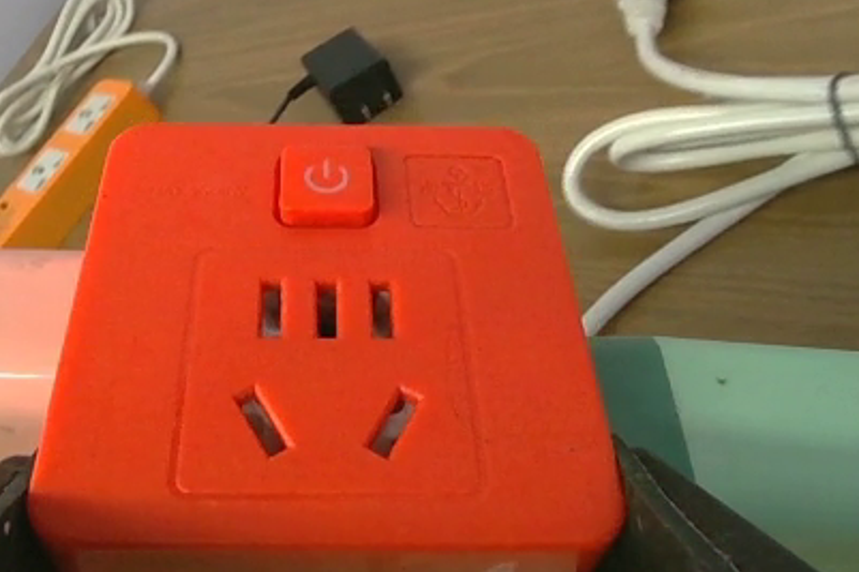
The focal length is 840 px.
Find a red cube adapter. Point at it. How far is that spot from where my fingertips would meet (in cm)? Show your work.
Where the fingertips would meet: at (329, 499), depth ~ 9.6 cm
Red cube adapter: at (328, 465), depth ~ 8.0 cm
Ahead = object depth - fingertip depth = 8.0 - 9.6 = -1.6 cm
Right of the fingertips ~ 0.0 cm
Down from the fingertips ~ -0.8 cm
Distance = sqrt(ahead**2 + right**2 + down**2) = sqrt((-1.6)**2 + 0.0**2 + (-0.8)**2) = 1.8 cm
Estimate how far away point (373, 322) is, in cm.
9.3
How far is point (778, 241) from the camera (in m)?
0.27
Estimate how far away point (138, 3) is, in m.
0.73
